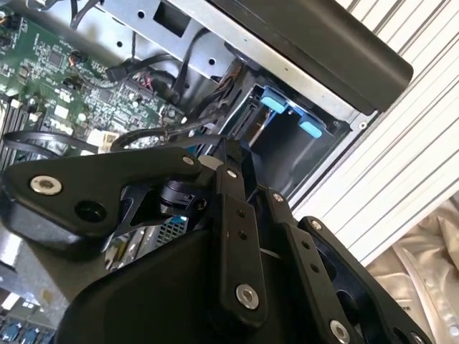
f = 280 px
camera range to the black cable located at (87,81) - 30.3 cm
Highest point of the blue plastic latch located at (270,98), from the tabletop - 15.5 cm
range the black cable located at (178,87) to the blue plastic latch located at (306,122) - 11.6 cm
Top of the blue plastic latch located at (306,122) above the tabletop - 15.7 cm
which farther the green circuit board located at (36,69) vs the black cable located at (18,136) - the green circuit board
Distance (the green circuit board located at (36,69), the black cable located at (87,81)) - 5.4 cm
